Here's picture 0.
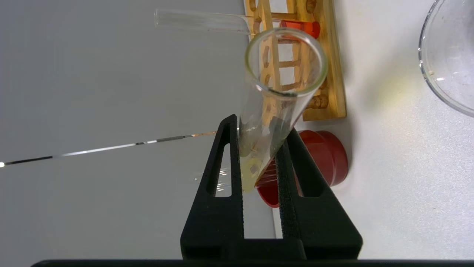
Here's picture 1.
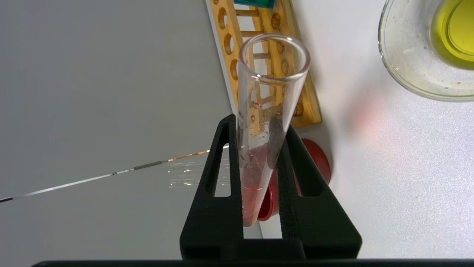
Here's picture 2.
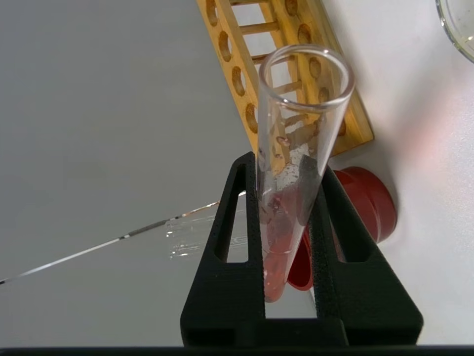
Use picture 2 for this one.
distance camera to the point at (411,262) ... 0.252 meters
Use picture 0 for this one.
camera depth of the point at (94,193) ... 0.379 meters
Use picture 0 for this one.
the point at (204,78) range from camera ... 0.435 meters
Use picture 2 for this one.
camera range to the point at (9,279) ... 0.355 meters
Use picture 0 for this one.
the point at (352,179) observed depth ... 0.271 meters
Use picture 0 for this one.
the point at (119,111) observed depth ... 0.390 meters
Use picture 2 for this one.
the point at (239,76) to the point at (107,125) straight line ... 0.229 meters
